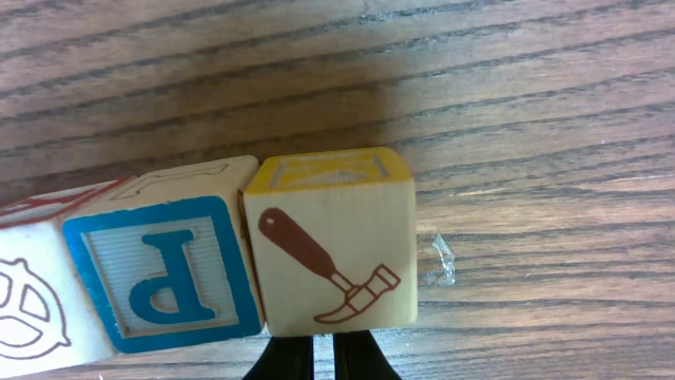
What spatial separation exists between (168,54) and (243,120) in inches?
0.87

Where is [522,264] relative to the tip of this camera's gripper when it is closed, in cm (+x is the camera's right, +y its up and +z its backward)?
(5.5, 1.3, -0.4)

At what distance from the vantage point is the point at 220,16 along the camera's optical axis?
3.01 inches

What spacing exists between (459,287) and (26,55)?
12.4 cm

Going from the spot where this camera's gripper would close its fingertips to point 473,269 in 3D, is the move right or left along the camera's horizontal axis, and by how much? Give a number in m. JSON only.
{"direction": "right", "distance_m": 0.040}

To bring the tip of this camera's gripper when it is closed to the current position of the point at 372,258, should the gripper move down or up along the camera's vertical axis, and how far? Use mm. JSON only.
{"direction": "up", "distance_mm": 22}

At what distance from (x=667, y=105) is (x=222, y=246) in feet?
0.37

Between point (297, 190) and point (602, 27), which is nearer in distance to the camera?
point (297, 190)

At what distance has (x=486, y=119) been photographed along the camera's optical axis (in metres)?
0.09

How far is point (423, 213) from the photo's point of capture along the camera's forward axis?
0.304 feet

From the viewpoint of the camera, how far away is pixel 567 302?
0.10 metres

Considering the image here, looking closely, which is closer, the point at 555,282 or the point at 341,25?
the point at 341,25

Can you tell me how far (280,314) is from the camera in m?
0.07

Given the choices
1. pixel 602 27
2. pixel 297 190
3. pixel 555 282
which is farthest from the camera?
pixel 555 282

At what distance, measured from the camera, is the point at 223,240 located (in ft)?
0.20

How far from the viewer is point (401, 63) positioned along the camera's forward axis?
8.1cm

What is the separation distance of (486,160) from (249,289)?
6.6 centimetres

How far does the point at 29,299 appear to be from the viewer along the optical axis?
2.45 inches

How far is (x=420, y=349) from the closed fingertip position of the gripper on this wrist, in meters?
0.03

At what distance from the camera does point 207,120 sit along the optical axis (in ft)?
0.27

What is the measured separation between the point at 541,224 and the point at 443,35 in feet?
0.19

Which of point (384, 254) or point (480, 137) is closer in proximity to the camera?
point (384, 254)

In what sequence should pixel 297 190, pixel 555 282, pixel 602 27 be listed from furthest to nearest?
1. pixel 555 282
2. pixel 602 27
3. pixel 297 190

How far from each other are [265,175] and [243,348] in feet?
0.21

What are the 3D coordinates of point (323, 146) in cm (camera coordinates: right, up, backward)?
(-0.3, 1.1, -8.6)

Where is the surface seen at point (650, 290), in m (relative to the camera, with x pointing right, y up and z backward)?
(0.096, -0.031, -0.103)

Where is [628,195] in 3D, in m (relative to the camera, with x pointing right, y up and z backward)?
(0.081, -0.002, -0.093)
